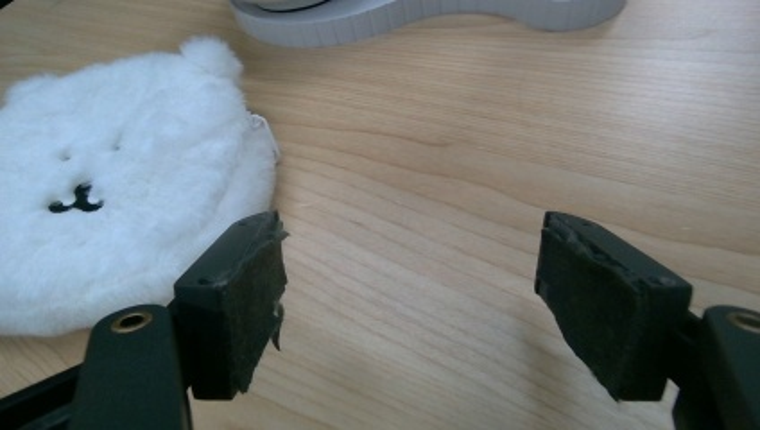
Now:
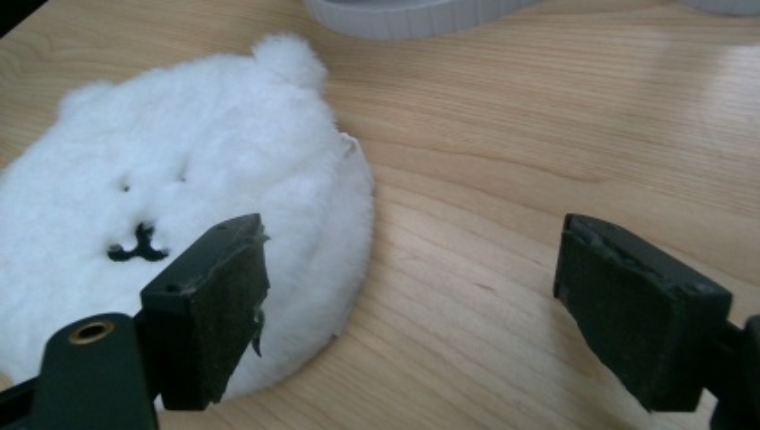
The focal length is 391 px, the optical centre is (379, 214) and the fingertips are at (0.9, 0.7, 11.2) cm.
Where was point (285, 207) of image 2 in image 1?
[199, 163]
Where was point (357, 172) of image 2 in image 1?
[261, 140]
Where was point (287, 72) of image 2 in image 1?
[208, 65]
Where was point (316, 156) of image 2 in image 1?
[226, 125]
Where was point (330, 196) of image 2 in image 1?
[236, 155]
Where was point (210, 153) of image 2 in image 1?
[140, 126]
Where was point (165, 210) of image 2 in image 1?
[101, 172]
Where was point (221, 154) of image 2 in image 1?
[149, 126]
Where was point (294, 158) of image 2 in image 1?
[208, 126]
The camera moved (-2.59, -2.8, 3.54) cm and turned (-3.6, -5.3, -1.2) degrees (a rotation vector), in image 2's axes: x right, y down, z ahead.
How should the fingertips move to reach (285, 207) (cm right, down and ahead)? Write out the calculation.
In image 1: (199, 163)
Lens distortion: small
With the camera's turn undone = (199, 163) rotated by (3.6, 5.3, 1.2) degrees = (241, 137)
Shift in y = 137 - 207 = -70 px
Pixels from centre = 137 - 214 = -77 px
Depth = (focal length × move down - pixels from centre × move ahead) / shift = (391 × (-2.8) - (-77) × 3.54) / (-70) = (-1094.8 - (-272.58)) / (-70) = -822.22 / (-70) = 11.7 cm
Right of the camera = (x - centre x) × depth / focal length = (285 - 379) × 11.7 / 391 = -2.8 cm
Down from the camera = (y - centre y) × depth / focal length = (207 - 214) × 11.7 / 391 = -0.2 cm
From the fingertips = (right, down, depth) - fingertips = (-2.8, -0.2, 11.7) - (0.9, 0.7, 11.2) = (-3.7, -0.9, 0.5) cm
If I closed now, would that point be between the fingertips? maybe
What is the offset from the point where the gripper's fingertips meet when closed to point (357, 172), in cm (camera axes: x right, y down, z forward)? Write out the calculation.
In image 1: (261, 140)
Lens distortion: small
With the camera's turn undone = (261, 140) rotated by (3.6, 5.3, 1.2) degrees = (300, 114)
Shift in y = 114 - 172 = -58 px
Pixels from centre = 114 - 214 = -100 px
Depth = (focal length × move down - pixels from centre × move ahead) / shift = (391 × (-2.8) - (-100) × 3.54) / (-58) = (-1094.8 - (-354)) / (-58) = -740.8 / (-58) = 12.8 cm
Right of the camera = (x - centre x) × depth / focal length = (357 - 379) × 12.8 / 391 = -0.7 cm
Down from the camera = (y - centre y) × depth / focal length = (172 - 214) × 12.8 / 391 = -1.4 cm
From the fingertips = (right, down, depth) - fingertips = (-0.7, -1.4, 12.8) - (0.9, 0.7, 11.2) = (-1.6, -2.1, 1.6) cm
If I closed now, would that point be between the fingertips? no
